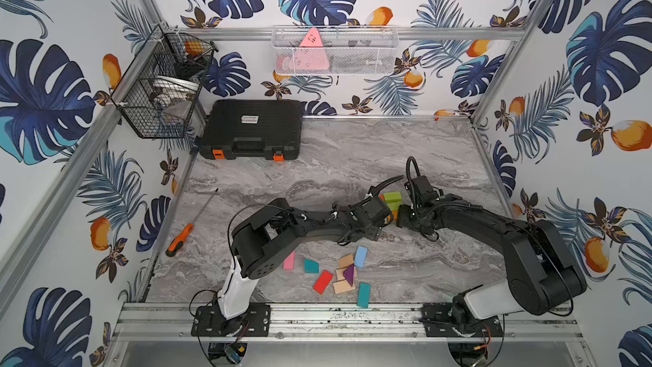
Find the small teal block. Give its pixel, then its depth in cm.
(311, 266), 85.7 cm
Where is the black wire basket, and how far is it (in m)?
(172, 67), 0.958 m
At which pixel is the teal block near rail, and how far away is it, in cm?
(363, 299), 79.5 cm
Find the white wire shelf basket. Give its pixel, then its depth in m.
(373, 49), 0.863 m
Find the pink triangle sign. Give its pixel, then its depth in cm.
(311, 55), 88.2 cm
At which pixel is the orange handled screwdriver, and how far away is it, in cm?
(174, 247), 86.5 cm
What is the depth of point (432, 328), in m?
0.747
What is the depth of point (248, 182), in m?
1.043
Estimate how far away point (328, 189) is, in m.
1.024
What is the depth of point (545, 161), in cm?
88.3
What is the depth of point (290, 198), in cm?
99.9
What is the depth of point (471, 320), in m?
0.651
